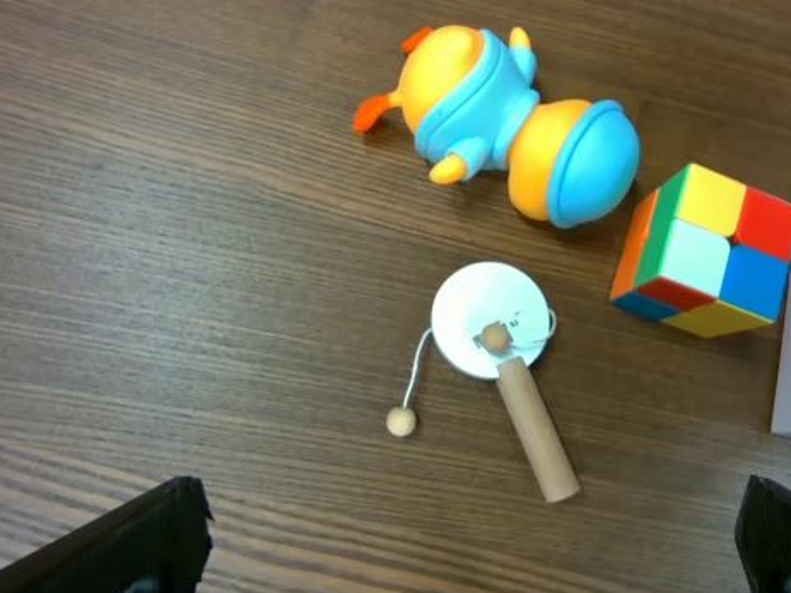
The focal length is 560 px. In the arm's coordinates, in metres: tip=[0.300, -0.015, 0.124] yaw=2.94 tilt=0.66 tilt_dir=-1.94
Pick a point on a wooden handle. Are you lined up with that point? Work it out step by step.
Wooden handle: at (527, 407)
Going straight down, the gripper lands at: (430, 454)
Gap right in the picture ≈ 0.038 m
Gap up in the picture ≈ 0.020 m
Picture right, in the arm's axes = (cos(yaw), sin(yaw)) = (cos(2.94), sin(2.94)) = (-0.980, 0.200)
Picture up, in the arm's axes = (-sin(yaw), cos(yaw)) = (-0.200, -0.980)
Move = gap right × picture right + gap up × picture up = 0.038 × (-0.980, 0.200) + 0.020 × (-0.200, -0.980) = (-0.041, -0.012) m
Target = tip + move = (0.300, -0.015) + (-0.041, -0.012) = (0.259, -0.027) m
Length of the move = √((-0.041)² + (-0.012)²) = 0.043 m
Lined up (within 0.02 m)? 0.043 ≥ 0.02, so no
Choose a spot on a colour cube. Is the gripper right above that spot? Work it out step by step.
Colour cube: at (704, 265)
Going straight down, the gripper lands at: (430, 454)
Gap right in the picture ≈ 0.099 m
Gap up in the picture ≈ 0.072 m
Picture right, in the arm's axes = (cos(yaw), sin(yaw)) = (cos(2.94), sin(2.94)) = (-0.980, 0.200)
Picture up, in the arm's axes = (-sin(yaw), cos(yaw)) = (-0.200, -0.980)
Move = gap right × picture right + gap up × picture up = 0.099 × (-0.980, 0.200) + 0.072 × (-0.200, -0.980) = (-0.111, -0.051) m
Target = tip + move = (0.300, -0.015) + (-0.111, -0.051) = (0.189, -0.066) m
Length of the move = √((-0.111)² + (-0.051)²) = 0.122 m
Lined up (within 0.02 m)? 0.122 ≥ 0.02, so no
